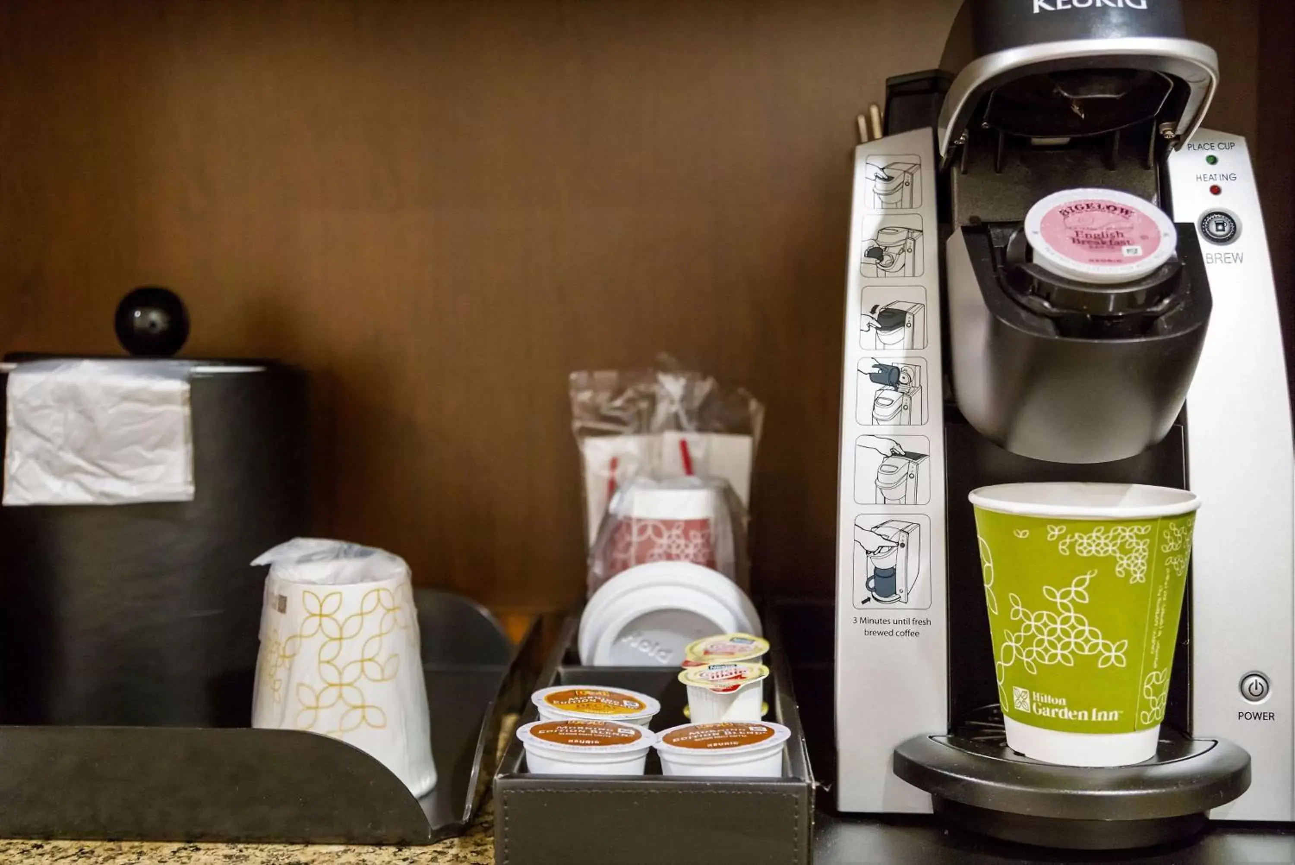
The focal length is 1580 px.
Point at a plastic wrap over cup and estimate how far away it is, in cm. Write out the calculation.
Position in the image: (343, 654)
Edge pixels: (294, 540), (416, 794)
Size in the image = √((416 - 294)² + (794 - 540)²) = 282 px
True size ≈ 10.9 cm
Distance from the camera = focal length × true size / size in the image = 1580 × 10.9 / 282 = 61.1 cm
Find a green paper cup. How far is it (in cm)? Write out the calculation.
Position in the image: (1083, 613)
Edge pixels: (1083, 483), (1085, 765)
Size in the image = √((1085 - 1083)² + (765 - 483)²) = 282 px
True size ≈ 9.7 cm
Distance from the camera = focal length × true size / size in the image = 1580 × 9.7 / 282 = 54.3 cm
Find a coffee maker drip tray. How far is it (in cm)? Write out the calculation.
Position in the image: (1072, 790)
Edge pixels: (896, 775), (1238, 795)
Size in the image = √((1238 - 896)² + (795 - 775)²) = 343 px
True size ≈ 11.7 cm
Distance from the camera = focal length × true size / size in the image = 1580 × 11.7 / 343 = 53.9 cm
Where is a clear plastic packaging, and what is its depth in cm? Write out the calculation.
Position in the image: (661, 431)
Edge pixels: (578, 437), (762, 424)
Size in the image = √((762 - 578)² + (437 - 424)²) = 184 px
True size ≈ 9.3 cm
Distance from the camera = focal length × true size / size in the image = 1580 × 9.3 / 184 = 79.9 cm
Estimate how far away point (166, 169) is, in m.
0.82
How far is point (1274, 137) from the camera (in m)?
0.75
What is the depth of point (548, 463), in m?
0.82
